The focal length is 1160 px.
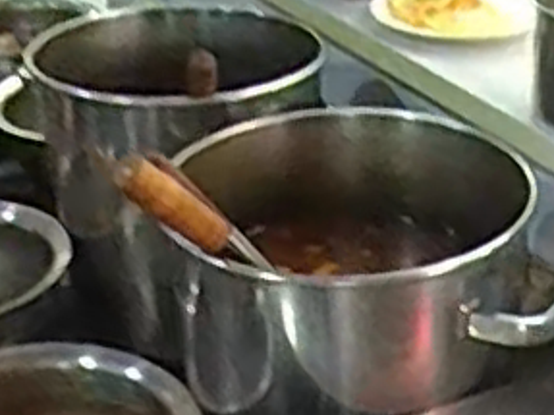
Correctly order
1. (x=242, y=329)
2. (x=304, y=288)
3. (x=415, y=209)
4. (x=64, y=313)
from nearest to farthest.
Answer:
1. (x=304, y=288)
2. (x=242, y=329)
3. (x=415, y=209)
4. (x=64, y=313)

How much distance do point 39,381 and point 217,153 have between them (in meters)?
0.25

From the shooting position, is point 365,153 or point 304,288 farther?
point 365,153

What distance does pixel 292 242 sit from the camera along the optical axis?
1054mm

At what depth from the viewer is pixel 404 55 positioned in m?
1.14

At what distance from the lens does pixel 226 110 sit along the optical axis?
1115 mm

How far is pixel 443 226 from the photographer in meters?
1.06

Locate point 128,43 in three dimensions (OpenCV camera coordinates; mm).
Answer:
(-162, -179, 1288)

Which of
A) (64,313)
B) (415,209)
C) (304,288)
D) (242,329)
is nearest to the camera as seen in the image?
(304,288)

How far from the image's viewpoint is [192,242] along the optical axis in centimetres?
83.1

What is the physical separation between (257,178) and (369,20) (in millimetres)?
263

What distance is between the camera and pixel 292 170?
1.03 meters

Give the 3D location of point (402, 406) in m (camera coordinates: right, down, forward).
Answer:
(0.098, 0.156, 0.898)

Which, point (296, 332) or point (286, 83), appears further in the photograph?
point (286, 83)

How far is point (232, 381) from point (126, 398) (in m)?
0.12

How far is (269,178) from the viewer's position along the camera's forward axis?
103.0cm

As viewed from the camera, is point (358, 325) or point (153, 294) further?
point (153, 294)

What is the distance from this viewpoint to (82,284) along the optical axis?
1156 mm

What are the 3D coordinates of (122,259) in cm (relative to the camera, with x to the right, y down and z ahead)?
(-15.4, 5.3, 116.9)

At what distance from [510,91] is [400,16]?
0.20 m

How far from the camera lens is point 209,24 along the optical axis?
4.148ft

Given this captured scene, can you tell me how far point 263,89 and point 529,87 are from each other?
0.26 metres

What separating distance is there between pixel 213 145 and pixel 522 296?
28.8 cm
